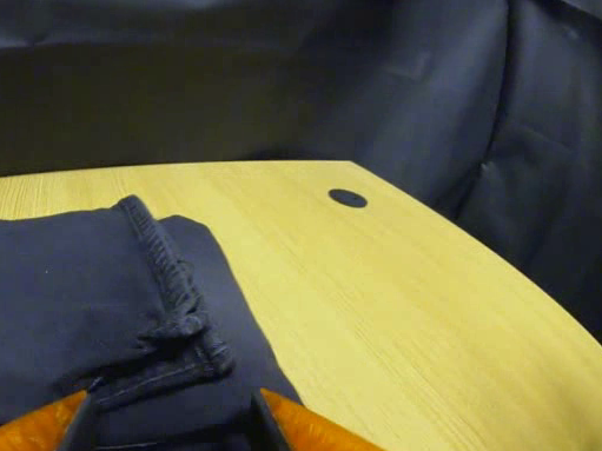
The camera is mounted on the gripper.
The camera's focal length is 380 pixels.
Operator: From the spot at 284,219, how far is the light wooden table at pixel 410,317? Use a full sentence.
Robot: Measured point to point, the spot at 284,219 and the light wooden table at pixel 410,317 are 16.4cm apart.
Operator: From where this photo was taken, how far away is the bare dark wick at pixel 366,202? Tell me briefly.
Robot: This photo doesn't show any bare dark wick.
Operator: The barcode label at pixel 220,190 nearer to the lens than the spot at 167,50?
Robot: No barcode label in view, so I can't say.
